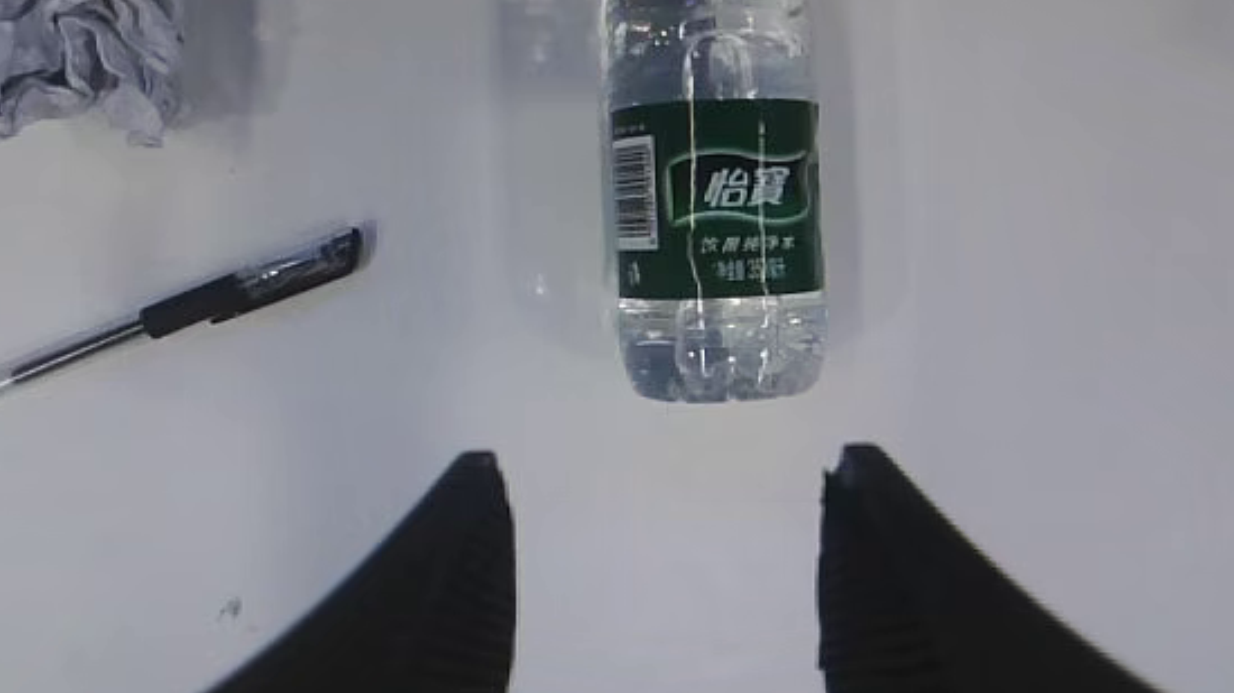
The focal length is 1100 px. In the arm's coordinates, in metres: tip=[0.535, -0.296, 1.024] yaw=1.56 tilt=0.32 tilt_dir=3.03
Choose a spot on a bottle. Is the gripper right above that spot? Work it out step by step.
Bottle: pixel (705, 21)
Going straight down, the gripper lands at: (629, 266)
Gap right in the picture ~ 0.021 m
Gap up in the picture ~ 0.066 m
Picture right, in the arm's axes = (cos(yaw), sin(yaw)) = (cos(1.56), sin(1.56)) = (0.011, 1.000)
Picture up, in the arm's axes = (-sin(yaw), cos(yaw)) = (-1.000, 0.011)
Move = gap right * picture right + gap up * picture up = 0.021 * (0.011, 1.000) + 0.066 * (-1.000, 0.011) = (-0.066, 0.022) m
Target = tip + move = (0.535, -0.296) + (-0.066, 0.022) = (0.469, -0.274) m
Distance to move = sqrt((-0.066)**2 + 0.022**2) = 0.070 m
Lined up (within 0.02 m)? 0.070 >= 0.02, so no
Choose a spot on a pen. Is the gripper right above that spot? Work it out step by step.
Pen: pixel (261, 285)
Going straight down, the gripper lands at: (629, 266)
Gap right in the picture ~ -0.112 m
Gap up in the picture ~ -0.010 m
Picture right, in the arm's axes = (cos(yaw), sin(yaw)) = (cos(1.56), sin(1.56)) = (0.011, 1.000)
Picture up, in the arm's axes = (-sin(yaw), cos(yaw)) = (-1.000, 0.011)
Move = gap right * picture right + gap up * picture up = -0.112 * (0.011, 1.000) + (-0.010) * (-1.000, 0.011) = (0.009, -0.112) m
Target = tip + move = (0.535, -0.296) + (0.009, -0.112) = (0.544, -0.408) m
Distance to move = sqrt(0.009**2 + (-0.112)**2) = 0.112 m
Lined up (within 0.02 m)? 0.112 >= 0.02, so no
